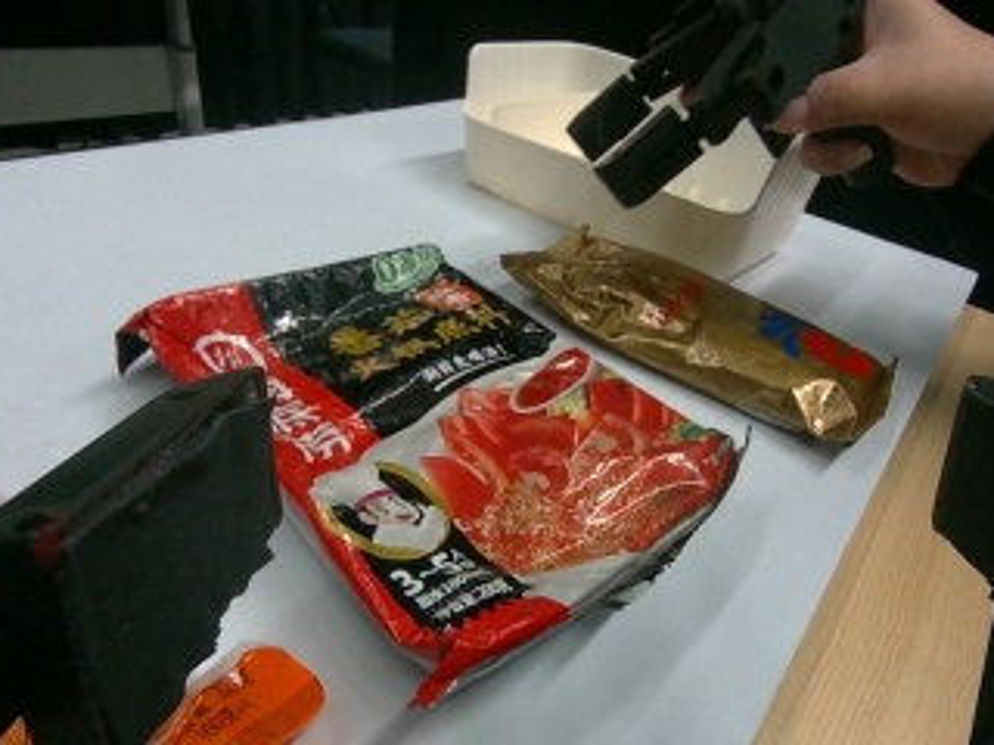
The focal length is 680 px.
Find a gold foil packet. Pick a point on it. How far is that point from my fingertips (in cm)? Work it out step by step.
Where the fingertips would meet: pixel (601, 418), depth ≈ 11.4 cm
Gold foil packet: pixel (691, 327), depth ≈ 32.9 cm
Forward = object depth − fingertip depth = 32.9 − 11.4 = 21.5 cm
Right of the fingertips ≈ 6.2 cm
Down from the fingertips ≈ -3.0 cm
Straight-line distance = √(forward² + right² + down²) = √(21.5² + 6.2² + (-3.0)²) = 22.6 cm
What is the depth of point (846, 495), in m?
0.278
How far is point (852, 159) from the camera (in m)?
0.315
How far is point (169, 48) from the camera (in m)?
1.633
